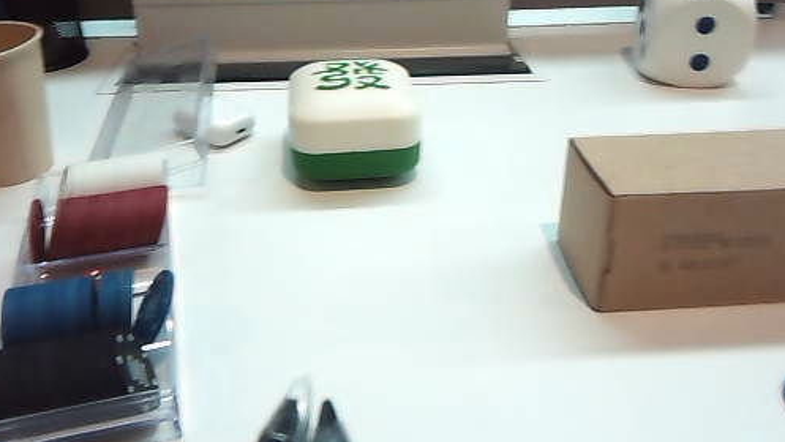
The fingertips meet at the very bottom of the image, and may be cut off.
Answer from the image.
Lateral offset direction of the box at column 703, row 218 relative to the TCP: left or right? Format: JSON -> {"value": "right"}
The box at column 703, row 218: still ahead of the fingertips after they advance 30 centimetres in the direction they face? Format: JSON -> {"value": false}
